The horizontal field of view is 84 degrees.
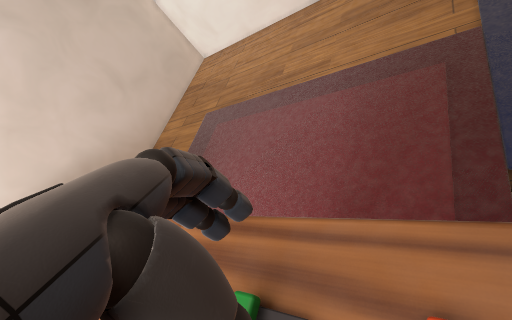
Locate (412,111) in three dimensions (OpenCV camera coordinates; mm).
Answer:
(700, -217, 1269)

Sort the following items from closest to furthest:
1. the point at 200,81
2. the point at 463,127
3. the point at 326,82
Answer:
1. the point at 463,127
2. the point at 326,82
3. the point at 200,81

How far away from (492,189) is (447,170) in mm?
144

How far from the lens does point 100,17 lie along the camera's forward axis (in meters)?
2.598

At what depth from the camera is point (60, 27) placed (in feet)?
7.660

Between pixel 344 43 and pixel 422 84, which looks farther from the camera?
pixel 344 43

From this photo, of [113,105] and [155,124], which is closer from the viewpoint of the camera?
[113,105]

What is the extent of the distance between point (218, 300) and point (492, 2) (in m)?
1.902

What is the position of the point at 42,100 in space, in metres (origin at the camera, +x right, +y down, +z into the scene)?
(-1.645, -0.458, 2.184)

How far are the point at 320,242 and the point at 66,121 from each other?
2583 mm

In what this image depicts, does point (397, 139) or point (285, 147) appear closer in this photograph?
point (397, 139)

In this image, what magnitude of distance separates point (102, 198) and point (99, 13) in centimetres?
318.6

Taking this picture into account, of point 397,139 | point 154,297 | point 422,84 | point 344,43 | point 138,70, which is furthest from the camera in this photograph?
point 138,70

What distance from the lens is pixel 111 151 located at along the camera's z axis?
2.546m

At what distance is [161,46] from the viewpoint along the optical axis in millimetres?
3076

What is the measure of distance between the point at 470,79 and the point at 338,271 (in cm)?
131.1

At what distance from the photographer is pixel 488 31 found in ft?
4.213

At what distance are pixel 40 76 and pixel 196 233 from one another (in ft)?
8.105

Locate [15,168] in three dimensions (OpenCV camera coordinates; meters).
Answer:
(-1.710, 0.060, 2.016)

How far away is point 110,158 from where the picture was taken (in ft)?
8.309

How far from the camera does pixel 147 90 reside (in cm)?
288.9

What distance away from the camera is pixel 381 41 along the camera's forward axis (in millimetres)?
1724

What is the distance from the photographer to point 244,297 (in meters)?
0.298
